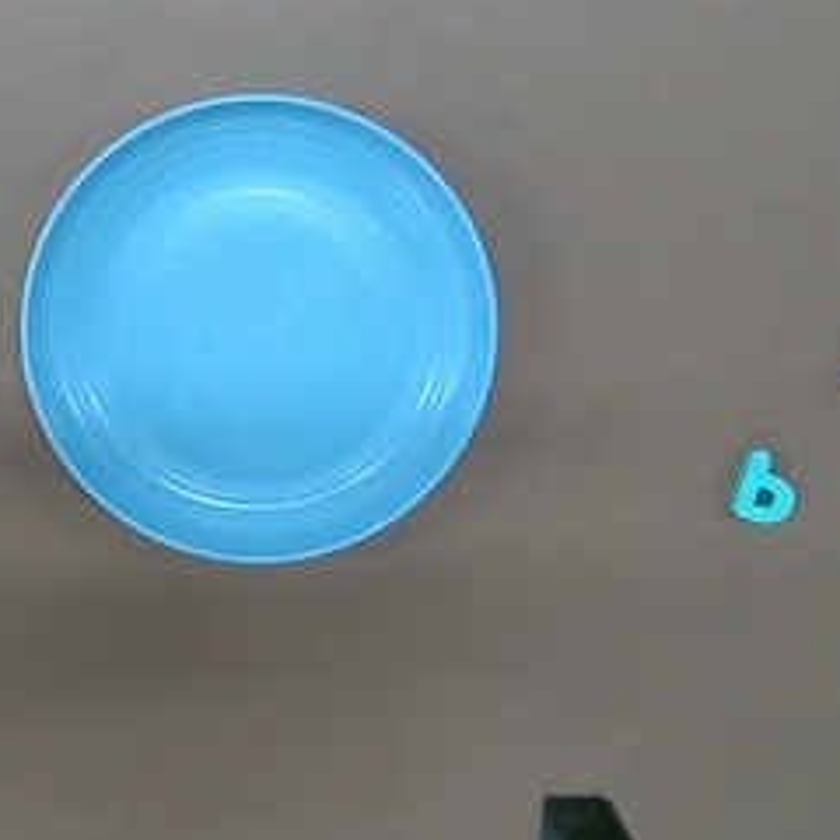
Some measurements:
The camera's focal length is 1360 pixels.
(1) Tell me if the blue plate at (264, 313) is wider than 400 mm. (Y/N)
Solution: N
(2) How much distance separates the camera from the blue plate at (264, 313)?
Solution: I'd estimate 581 mm.
